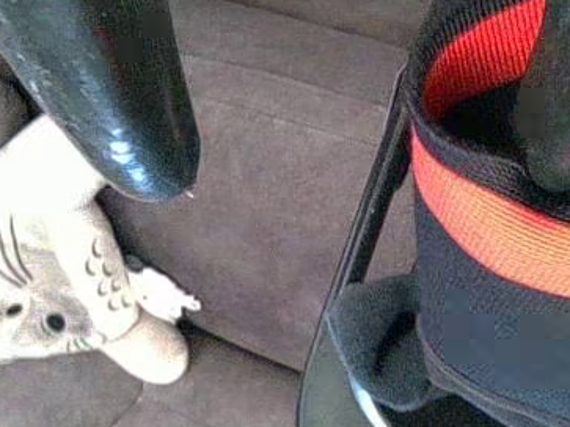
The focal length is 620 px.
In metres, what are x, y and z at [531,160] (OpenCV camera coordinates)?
(0.037, -0.008, 0.091)

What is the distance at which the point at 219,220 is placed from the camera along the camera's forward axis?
69.1 cm

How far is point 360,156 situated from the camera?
59.9 cm

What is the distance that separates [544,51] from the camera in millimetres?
84

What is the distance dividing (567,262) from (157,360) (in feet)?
2.825

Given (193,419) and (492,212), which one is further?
(193,419)

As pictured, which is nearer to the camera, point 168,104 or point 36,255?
point 168,104

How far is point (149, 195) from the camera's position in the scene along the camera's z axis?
0.329 ft

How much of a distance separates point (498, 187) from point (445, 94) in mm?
25

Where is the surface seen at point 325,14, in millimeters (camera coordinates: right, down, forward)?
(48, -230, 727)

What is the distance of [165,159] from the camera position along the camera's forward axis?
0.092 meters

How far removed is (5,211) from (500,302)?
25.45 inches

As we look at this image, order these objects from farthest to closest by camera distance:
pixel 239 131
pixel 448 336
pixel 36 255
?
pixel 36 255 → pixel 239 131 → pixel 448 336

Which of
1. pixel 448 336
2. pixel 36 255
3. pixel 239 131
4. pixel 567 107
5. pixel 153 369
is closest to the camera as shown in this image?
pixel 567 107

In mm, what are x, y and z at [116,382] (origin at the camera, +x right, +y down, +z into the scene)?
(-251, 254, 965)

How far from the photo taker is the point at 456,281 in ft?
0.395

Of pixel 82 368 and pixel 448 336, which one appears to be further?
pixel 82 368

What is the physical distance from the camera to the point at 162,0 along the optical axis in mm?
82

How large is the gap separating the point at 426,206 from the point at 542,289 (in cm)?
2.5

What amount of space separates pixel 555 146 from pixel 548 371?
0.064 metres

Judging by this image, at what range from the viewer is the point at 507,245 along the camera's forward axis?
0.331ft

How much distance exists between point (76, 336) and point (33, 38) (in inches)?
31.24

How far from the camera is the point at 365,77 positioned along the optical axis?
62.6cm
